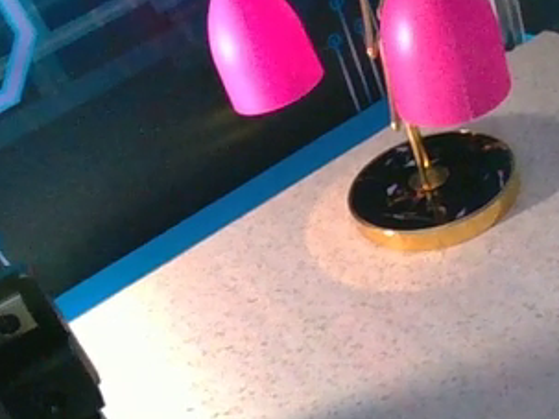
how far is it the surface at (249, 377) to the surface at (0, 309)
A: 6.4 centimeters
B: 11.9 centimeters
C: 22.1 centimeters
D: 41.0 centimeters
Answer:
D: 41.0 centimeters
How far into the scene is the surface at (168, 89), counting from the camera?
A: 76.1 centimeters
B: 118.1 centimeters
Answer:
A: 76.1 centimeters
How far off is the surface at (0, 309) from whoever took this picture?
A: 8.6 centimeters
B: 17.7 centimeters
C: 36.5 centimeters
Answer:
B: 17.7 centimeters
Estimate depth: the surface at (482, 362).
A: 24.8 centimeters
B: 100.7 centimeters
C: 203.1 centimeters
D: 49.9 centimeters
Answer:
D: 49.9 centimeters
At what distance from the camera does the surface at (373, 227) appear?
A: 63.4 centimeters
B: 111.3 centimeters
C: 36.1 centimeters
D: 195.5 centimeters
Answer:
A: 63.4 centimeters
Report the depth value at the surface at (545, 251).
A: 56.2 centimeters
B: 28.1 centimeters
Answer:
A: 56.2 centimeters
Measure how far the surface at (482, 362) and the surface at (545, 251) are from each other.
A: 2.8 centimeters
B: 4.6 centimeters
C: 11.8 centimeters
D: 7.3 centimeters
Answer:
C: 11.8 centimeters
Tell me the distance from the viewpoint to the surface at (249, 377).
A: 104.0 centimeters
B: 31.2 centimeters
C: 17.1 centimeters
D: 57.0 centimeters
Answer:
D: 57.0 centimeters
